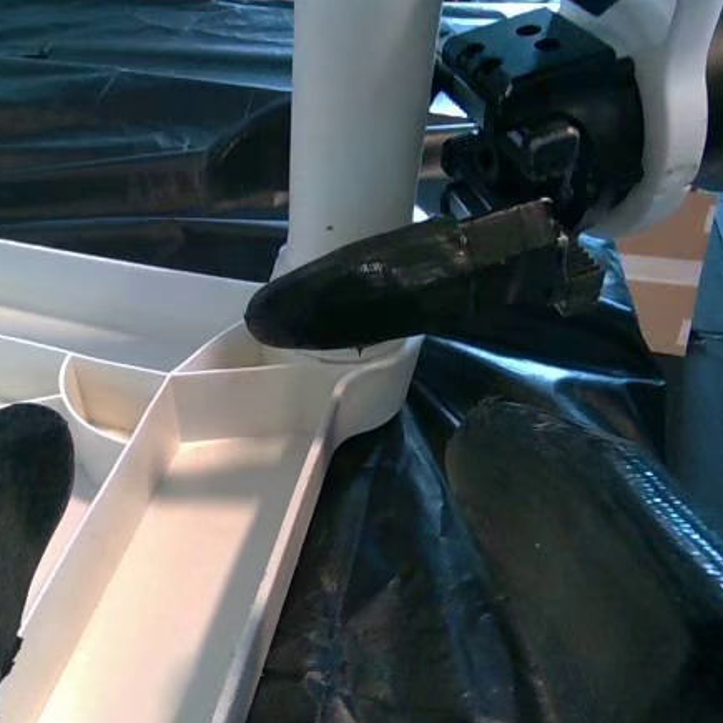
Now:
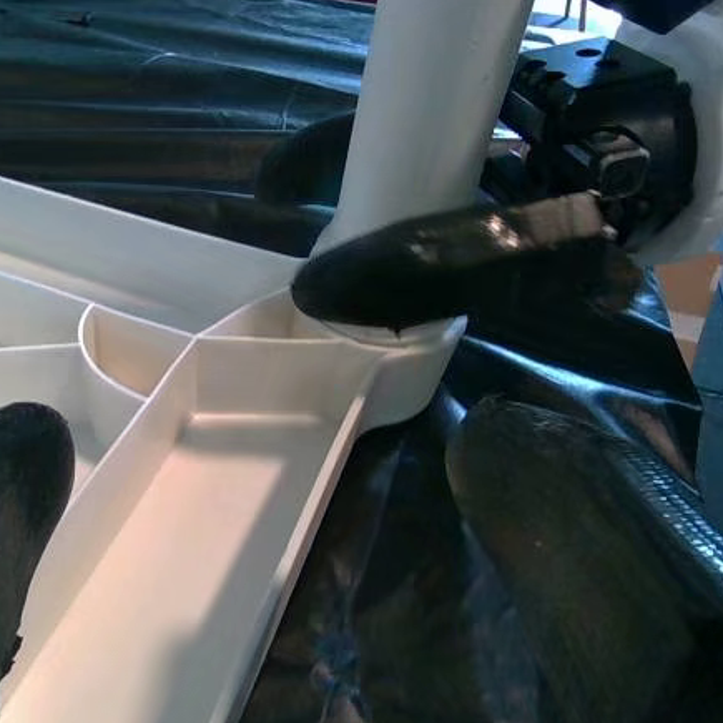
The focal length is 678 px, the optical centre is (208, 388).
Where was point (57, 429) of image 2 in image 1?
on the gripper
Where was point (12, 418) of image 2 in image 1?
on the gripper
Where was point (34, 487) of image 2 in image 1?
on the gripper
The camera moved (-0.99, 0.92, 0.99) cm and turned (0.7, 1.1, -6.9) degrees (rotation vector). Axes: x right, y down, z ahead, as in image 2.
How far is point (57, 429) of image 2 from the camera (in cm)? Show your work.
Match in image 1: it moves with the camera, so can't triangulate
Depth by eye ≈ 9.7 cm
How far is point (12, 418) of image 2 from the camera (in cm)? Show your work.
Match in image 1: it moves with the camera, so can't triangulate
Depth by eye ≈ 8.9 cm
